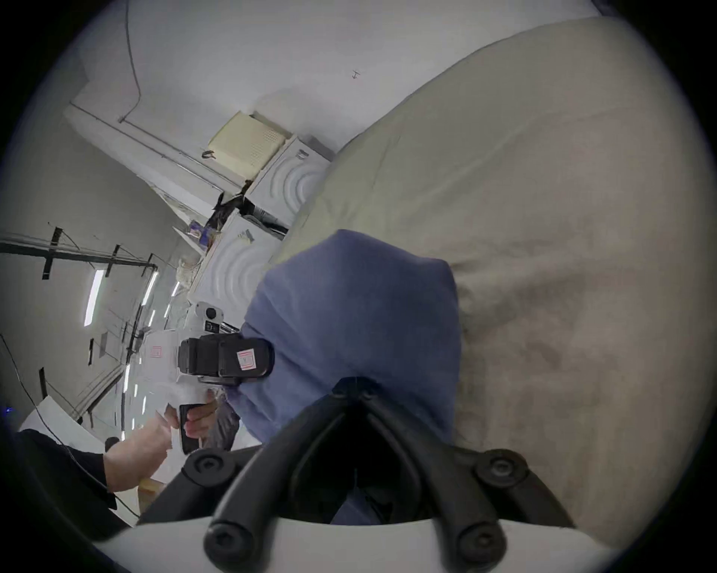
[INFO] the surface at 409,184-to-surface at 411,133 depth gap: 9 centimeters
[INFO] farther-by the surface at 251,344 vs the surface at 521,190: 8 centimeters
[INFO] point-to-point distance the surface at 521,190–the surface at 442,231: 6 centimeters
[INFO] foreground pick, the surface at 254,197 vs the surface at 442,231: the surface at 442,231
